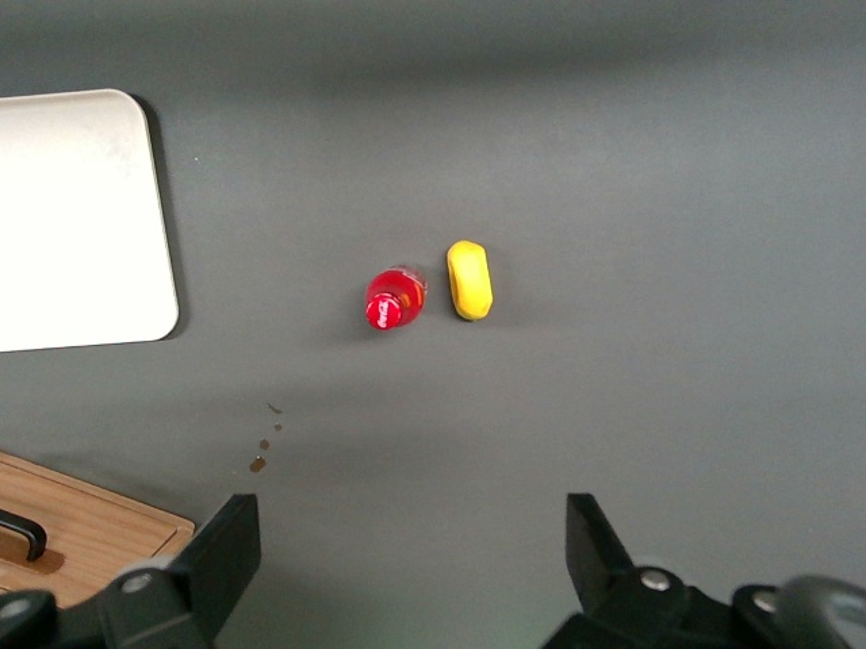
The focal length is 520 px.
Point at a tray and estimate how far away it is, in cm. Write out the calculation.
Pixel: (81, 217)
Edges: (72, 93), (91, 345)
Apparent size = √((91 - 72)² + (345 - 93)²) = 253 px
Actual size ≈ 27.3 cm
Depth = focal length · actual size / apparent size = 520 · 27.3 / 253 = 56.1 cm
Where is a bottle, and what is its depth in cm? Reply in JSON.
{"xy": [395, 299], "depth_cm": 40.4}
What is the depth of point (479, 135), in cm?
54.7
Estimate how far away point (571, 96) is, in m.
0.538
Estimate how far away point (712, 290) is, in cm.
57.1
